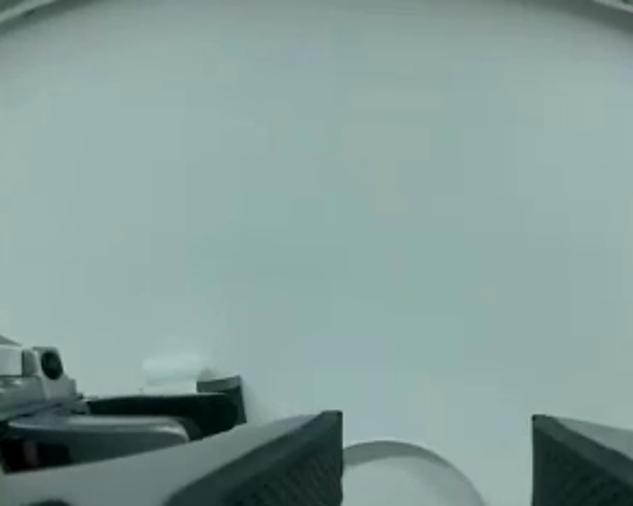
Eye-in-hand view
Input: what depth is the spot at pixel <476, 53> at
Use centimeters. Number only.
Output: 94.8
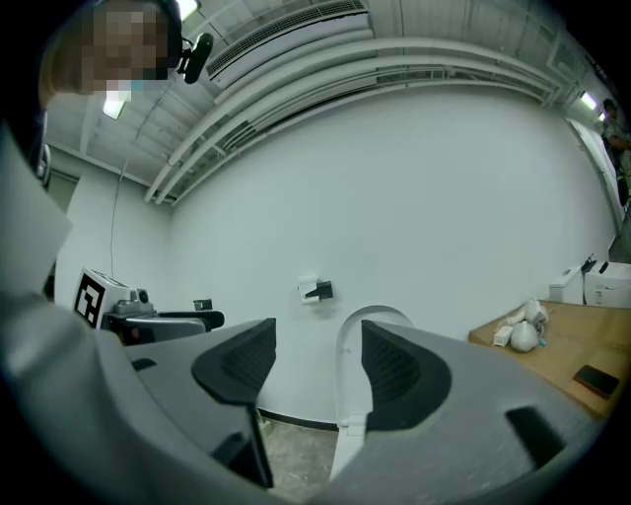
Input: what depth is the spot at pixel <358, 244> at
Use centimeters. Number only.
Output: 81.9
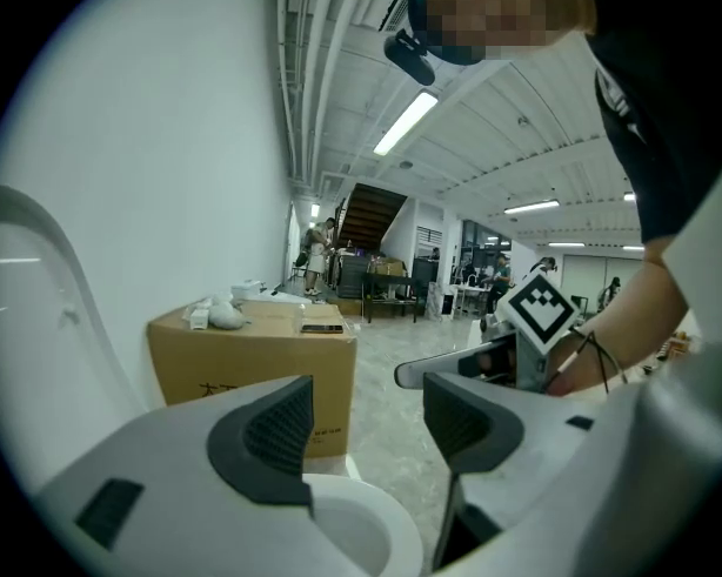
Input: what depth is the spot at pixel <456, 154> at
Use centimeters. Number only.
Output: 211.8
